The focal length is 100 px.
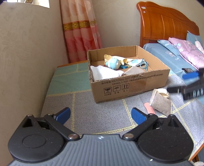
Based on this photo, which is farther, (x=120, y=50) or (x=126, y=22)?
(x=126, y=22)

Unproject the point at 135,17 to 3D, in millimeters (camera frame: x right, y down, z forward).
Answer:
(479, -945, 994)

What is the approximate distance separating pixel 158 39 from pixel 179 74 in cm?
72.5

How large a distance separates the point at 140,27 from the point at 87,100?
4.051 ft

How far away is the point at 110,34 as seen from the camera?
1130 mm

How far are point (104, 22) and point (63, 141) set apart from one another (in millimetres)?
1284

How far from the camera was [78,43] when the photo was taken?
0.764 m

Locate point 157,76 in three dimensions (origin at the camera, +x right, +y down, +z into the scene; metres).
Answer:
(0.170, -0.027, 0.249)

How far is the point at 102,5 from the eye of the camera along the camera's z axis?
2.850ft

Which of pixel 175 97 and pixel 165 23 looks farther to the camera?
pixel 165 23

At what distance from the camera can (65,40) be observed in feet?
2.408

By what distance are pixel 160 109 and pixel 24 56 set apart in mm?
424

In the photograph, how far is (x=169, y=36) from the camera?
100.7cm

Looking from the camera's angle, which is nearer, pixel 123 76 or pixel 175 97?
pixel 123 76

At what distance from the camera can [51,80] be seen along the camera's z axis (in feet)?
1.254

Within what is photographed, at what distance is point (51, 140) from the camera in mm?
51

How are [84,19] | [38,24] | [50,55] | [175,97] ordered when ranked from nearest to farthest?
[175,97] → [38,24] → [50,55] → [84,19]

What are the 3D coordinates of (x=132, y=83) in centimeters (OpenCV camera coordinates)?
(8.5, -0.7, 24.6)

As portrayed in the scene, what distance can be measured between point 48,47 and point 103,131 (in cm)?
45.2

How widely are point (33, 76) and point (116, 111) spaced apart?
0.289 meters

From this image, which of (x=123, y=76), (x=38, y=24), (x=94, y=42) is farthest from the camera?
(x=94, y=42)

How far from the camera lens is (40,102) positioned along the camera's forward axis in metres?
0.280

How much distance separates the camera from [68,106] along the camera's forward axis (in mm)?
270
